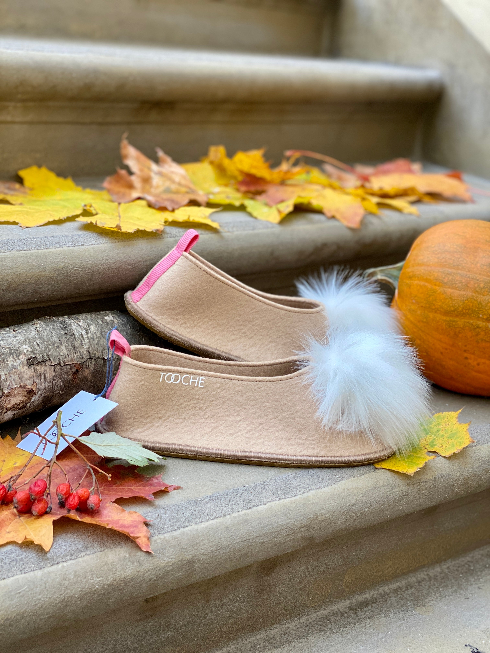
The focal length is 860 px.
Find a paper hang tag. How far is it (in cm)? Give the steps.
Location: (70, 422)
Edges: (23, 450), (107, 399)
Span in the image = sqrt((107 - 23)**2 + (450 - 399)**2) = 98 px
True span ~ 7.4 cm
Depth = focal length * true span / span in the image = 860 * 7.4 / 98 = 64.9 cm
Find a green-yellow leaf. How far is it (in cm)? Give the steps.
Location: (143, 215)
Edges: (76, 218), (217, 223)
Span in the image = sqrt((217 - 76)**2 + (223 - 218)**2) = 141 px
True span ~ 13.2 cm
Depth = focal length * true span / span in the image = 860 * 13.2 / 141 = 80.5 cm
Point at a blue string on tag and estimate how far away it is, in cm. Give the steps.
Location: (108, 364)
Edges: (100, 396), (115, 324)
Span in the image = sqrt((115 - 100)**2 + (396 - 324)**2) = 74 px
True span ~ 5.8 cm
Depth = focal length * true span / span in the image = 860 * 5.8 / 74 = 67.4 cm
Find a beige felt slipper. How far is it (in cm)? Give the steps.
Location: (260, 409)
Edges: (108, 396), (417, 420)
Span in the image = sqrt((417 - 108)**2 + (420 - 396)**2) = 310 px
True span ~ 24.3 cm
Depth = focal length * true span / span in the image = 860 * 24.3 / 310 = 67.4 cm
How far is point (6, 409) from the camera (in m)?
0.673
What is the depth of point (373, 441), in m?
0.679
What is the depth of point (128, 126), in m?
0.962
